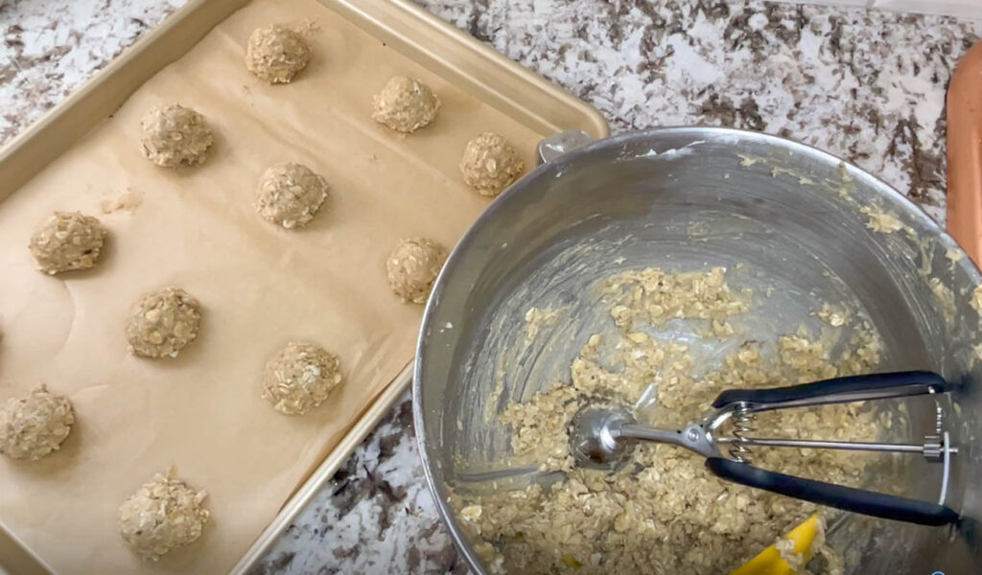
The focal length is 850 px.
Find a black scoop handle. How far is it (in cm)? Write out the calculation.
Location: (833, 494)
Edges: (706, 465), (955, 520)
Span in the image = sqrt((955 - 706)**2 + (520 - 465)**2) = 255 px
Physical span ~ 11.5 cm
Depth = focal length * physical span / span in the image = 850 * 11.5 / 255 = 38.3 cm
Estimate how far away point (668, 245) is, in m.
0.482
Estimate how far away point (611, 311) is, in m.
0.493
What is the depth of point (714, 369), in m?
0.494
